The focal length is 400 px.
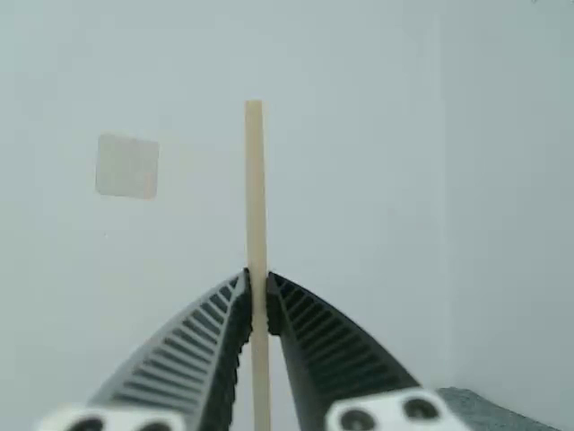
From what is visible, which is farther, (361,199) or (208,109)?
(361,199)

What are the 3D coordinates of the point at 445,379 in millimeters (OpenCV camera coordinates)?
(273, 278, 695)

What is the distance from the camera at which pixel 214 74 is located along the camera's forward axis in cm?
48.0

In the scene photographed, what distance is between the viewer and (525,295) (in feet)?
1.953

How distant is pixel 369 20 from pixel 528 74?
24.1cm

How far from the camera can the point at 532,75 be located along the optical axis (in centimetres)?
57.5

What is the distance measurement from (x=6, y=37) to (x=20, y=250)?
197mm

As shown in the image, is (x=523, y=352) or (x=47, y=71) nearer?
(x=47, y=71)

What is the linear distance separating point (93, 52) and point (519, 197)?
58.9 cm

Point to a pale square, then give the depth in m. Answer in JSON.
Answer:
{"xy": [126, 165], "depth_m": 0.417}

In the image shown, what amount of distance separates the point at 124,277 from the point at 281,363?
0.215 meters

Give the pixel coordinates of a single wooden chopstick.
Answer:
(256, 180)

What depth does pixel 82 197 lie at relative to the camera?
15.72 inches

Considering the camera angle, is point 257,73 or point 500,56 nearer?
point 257,73

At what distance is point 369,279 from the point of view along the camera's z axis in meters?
0.602

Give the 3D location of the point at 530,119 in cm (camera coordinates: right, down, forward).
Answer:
(35.1, -13.8, 58.3)

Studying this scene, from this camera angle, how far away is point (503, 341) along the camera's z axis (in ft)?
2.046

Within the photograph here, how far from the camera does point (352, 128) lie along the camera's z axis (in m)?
0.588

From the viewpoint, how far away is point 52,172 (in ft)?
1.275
